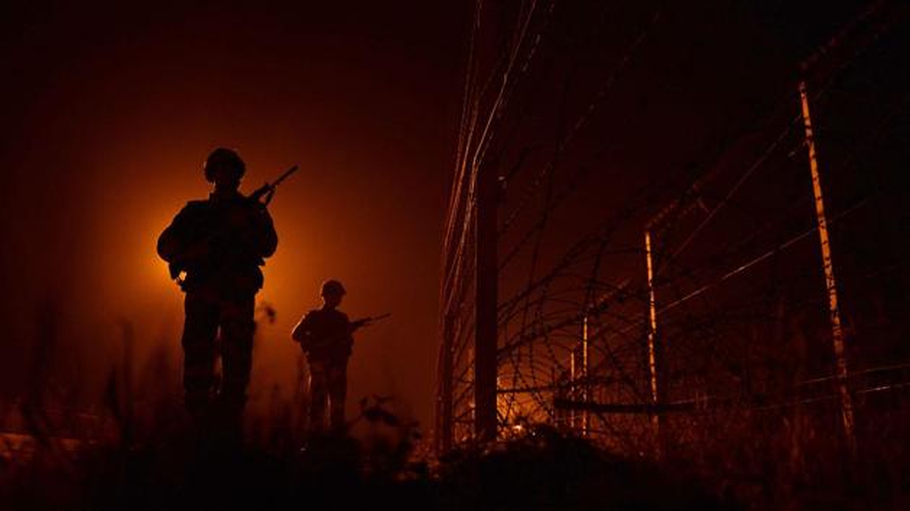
> I need the actual distance from pixel (32, 389) to the standing soldier at (218, 287), not the on-screen one.
2.14 m
> How far is the standing soldier at (218, 287) from me, looking through this camera?
4.77 m
> I'd like the distance from the camera to pixel (204, 210).
4.97 m
> What's the distance from my viewpoint to pixel (32, 389)?
2.64 m
> Is pixel (228, 243) nearer to the camera than pixel (61, 391), or the other way round?
pixel (61, 391)
